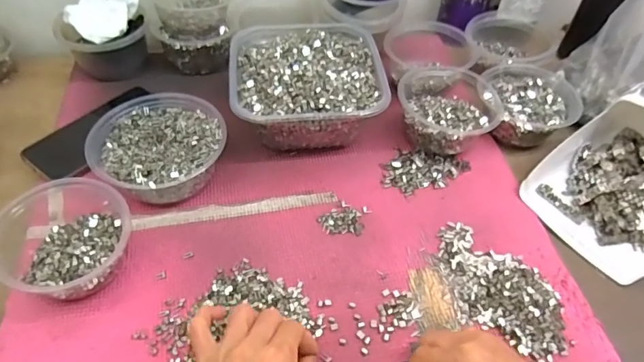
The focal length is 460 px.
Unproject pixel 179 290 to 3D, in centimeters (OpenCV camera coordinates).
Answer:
(-13.2, 10.2, 42.8)

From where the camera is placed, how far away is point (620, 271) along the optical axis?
460 mm

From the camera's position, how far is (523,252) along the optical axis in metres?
0.463

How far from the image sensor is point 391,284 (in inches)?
17.15

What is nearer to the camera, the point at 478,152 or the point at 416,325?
the point at 416,325

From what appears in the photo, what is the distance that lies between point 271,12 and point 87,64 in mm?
247

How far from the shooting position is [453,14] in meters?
0.680

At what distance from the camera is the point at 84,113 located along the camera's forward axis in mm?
586

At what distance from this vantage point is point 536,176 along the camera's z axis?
1.692 feet

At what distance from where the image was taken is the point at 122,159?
1.542 ft

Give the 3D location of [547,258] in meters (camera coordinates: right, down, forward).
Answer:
(0.225, 0.077, 0.459)

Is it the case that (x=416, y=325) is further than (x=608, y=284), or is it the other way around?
(x=608, y=284)

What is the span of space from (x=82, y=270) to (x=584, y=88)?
0.596 meters

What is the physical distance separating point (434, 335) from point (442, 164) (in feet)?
0.733

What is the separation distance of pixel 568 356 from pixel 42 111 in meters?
0.661

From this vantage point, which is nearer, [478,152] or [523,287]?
[523,287]

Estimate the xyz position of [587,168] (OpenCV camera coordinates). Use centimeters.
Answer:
(29.8, -1.4, 51.8)

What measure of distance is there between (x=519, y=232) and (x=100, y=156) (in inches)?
17.18

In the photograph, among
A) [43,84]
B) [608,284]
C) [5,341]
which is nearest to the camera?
[5,341]

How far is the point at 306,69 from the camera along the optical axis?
51.7 cm

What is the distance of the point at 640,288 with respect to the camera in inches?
17.78

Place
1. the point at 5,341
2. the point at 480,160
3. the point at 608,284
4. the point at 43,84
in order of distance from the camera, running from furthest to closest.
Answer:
the point at 43,84
the point at 480,160
the point at 608,284
the point at 5,341

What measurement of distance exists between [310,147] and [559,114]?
299mm
